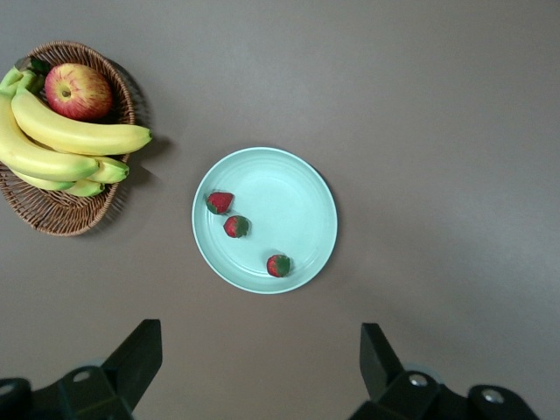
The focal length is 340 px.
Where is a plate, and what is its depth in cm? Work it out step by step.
Location: (302, 185)
Edges: (264, 147), (264, 293)
Span in the image = 293 − 147 = 146 px
Real span ≈ 20.0 cm
Depth = focal length × real span / span in the image = 340 × 20.0 / 146 = 46.6 cm
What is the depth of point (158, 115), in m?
0.485
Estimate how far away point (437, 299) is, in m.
0.452
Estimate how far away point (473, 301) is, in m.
0.444
